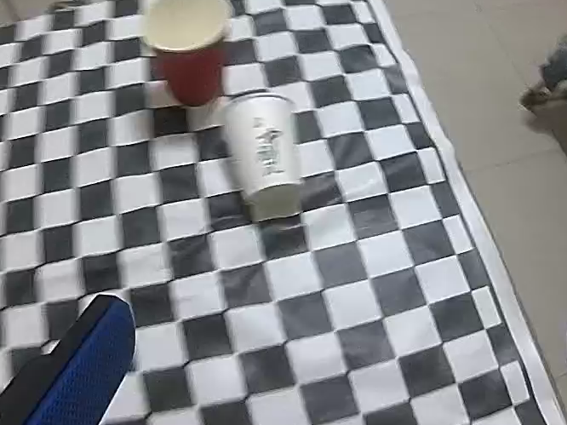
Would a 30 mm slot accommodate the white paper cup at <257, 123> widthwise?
No
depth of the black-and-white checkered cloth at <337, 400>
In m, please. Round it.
0.42
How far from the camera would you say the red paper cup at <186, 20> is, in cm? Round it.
49
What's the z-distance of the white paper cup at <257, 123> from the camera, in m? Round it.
0.49
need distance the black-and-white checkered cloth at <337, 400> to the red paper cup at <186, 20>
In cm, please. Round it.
38
